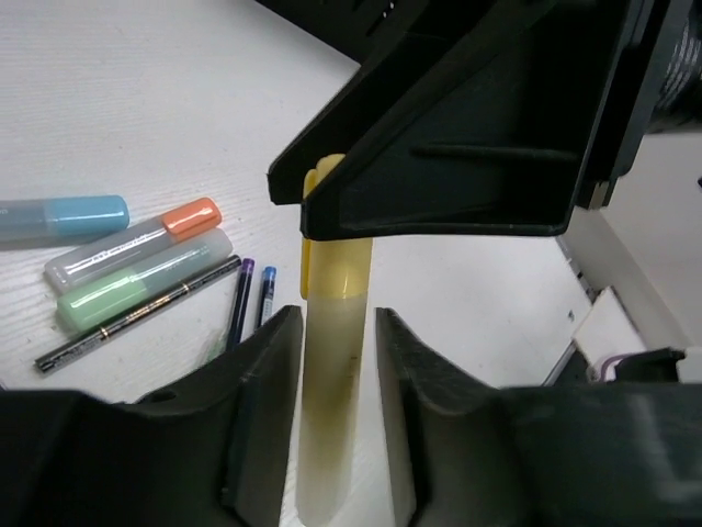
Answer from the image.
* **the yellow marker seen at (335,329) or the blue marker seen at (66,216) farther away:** the blue marker
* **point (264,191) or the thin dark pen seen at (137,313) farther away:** point (264,191)
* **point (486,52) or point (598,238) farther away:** point (598,238)
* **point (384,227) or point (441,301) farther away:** point (441,301)
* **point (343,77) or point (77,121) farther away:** point (343,77)
